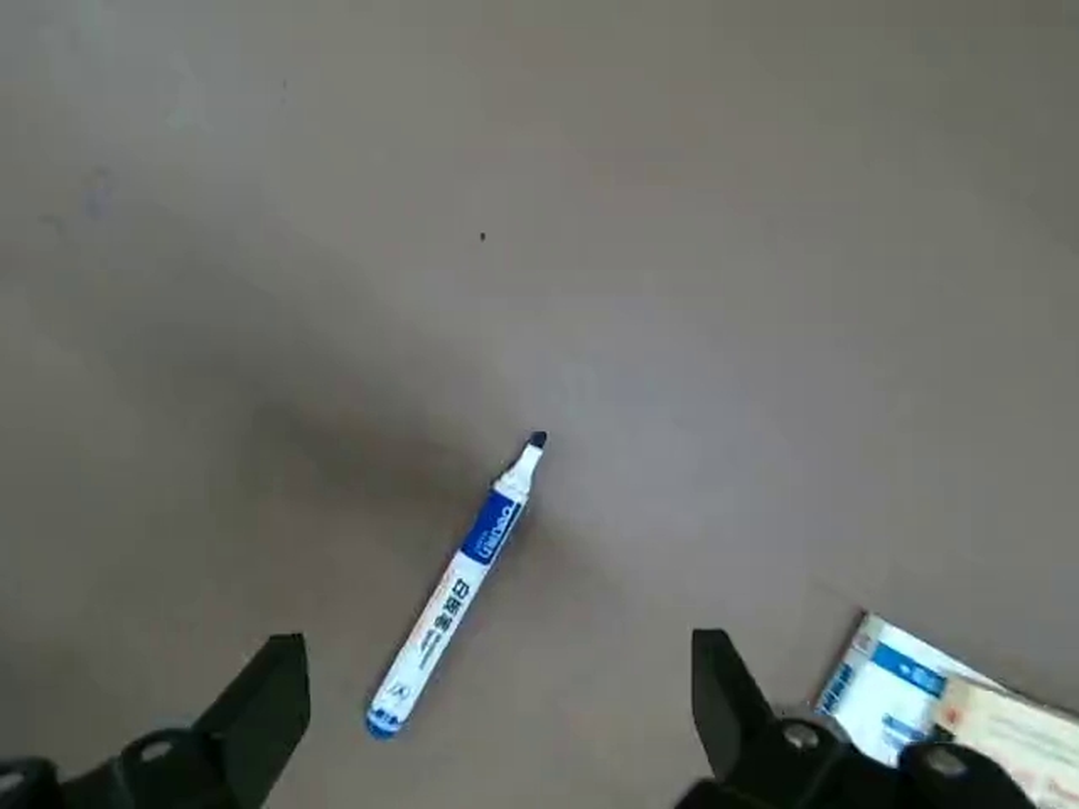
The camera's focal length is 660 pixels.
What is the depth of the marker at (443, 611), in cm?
26.0
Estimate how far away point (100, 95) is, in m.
0.265
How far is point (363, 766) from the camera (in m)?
0.267
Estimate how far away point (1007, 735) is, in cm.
26.1
